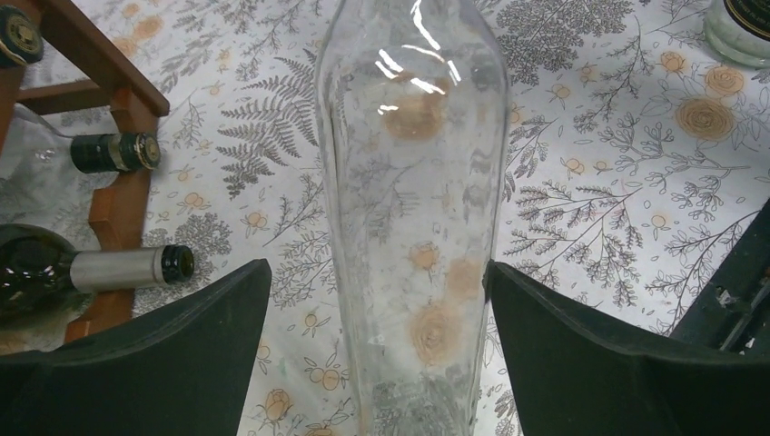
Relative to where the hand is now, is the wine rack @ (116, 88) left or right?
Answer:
Left
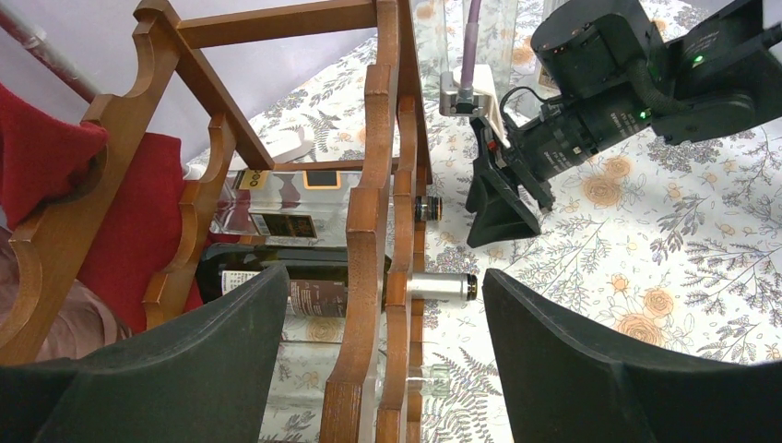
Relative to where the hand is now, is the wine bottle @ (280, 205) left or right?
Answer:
Left
